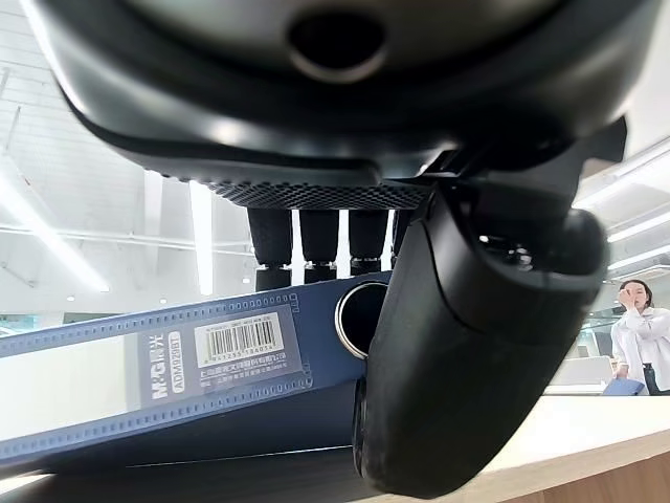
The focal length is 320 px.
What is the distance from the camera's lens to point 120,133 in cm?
5.7

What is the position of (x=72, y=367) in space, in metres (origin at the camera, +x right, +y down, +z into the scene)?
(-0.091, 0.034, 0.105)

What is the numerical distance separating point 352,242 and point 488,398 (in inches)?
3.34

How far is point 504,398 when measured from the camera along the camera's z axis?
69mm

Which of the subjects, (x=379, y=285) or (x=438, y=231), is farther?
(x=379, y=285)

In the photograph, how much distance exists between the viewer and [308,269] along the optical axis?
0.15m

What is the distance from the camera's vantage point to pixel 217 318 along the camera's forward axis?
0.10m

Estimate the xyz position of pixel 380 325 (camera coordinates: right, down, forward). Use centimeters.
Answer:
(0.9, 1.6, 8.4)

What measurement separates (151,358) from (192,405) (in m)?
0.02

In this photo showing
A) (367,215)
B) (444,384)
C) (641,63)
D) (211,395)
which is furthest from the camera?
(367,215)

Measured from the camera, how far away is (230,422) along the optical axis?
109 mm

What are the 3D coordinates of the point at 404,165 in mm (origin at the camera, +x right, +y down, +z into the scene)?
(11, -19, 61)

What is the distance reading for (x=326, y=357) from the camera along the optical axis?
0.326 feet

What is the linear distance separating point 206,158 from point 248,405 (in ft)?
0.24

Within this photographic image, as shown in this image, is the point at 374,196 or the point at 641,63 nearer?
the point at 641,63

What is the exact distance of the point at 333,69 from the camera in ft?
0.16

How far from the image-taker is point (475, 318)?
62 mm

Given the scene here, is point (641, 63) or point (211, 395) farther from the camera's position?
point (211, 395)

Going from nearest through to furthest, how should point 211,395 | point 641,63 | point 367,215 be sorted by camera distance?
point 641,63
point 211,395
point 367,215

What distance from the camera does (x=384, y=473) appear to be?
88 millimetres

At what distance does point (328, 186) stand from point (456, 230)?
0.095 ft

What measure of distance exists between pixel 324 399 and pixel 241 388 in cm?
2.7

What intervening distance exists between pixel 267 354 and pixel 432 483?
59 mm
